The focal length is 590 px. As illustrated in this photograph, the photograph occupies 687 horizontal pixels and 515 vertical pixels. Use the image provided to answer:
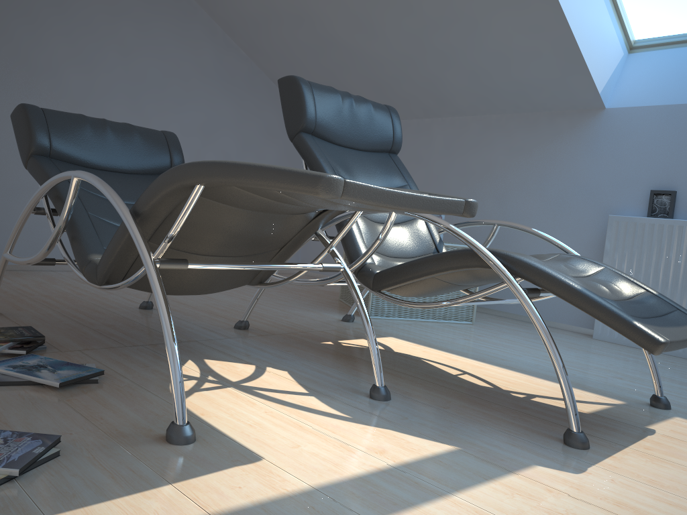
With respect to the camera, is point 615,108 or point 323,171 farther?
point 615,108

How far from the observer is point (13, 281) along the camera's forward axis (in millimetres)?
3688

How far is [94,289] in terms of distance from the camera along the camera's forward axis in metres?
3.73

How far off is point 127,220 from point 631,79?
11.6 ft

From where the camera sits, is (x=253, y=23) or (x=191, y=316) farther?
(x=253, y=23)

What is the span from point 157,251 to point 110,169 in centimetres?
118

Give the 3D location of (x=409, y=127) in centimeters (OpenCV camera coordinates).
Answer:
(57, -111, 509)

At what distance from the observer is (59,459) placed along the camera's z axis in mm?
1324

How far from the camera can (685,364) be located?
3.27m

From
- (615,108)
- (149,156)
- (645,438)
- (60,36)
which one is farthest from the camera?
(60,36)

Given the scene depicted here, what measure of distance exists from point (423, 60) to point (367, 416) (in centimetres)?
316

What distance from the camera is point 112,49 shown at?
4.48 meters

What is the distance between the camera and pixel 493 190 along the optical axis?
4496 mm

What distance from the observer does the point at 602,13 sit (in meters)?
3.72

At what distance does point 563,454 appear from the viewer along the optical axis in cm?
168

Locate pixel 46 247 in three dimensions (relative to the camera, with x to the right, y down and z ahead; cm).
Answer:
(-109, -4, 218)

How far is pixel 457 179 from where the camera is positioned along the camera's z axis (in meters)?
4.73

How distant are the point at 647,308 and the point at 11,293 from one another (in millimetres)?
3142

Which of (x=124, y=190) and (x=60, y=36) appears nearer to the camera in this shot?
(x=124, y=190)

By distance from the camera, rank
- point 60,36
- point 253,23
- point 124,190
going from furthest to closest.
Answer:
point 253,23 → point 60,36 → point 124,190

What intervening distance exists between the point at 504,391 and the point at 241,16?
150 inches

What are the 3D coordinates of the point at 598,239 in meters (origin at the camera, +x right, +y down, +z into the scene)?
(1.68, -0.12, 3.93)

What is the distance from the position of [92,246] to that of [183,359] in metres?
0.54
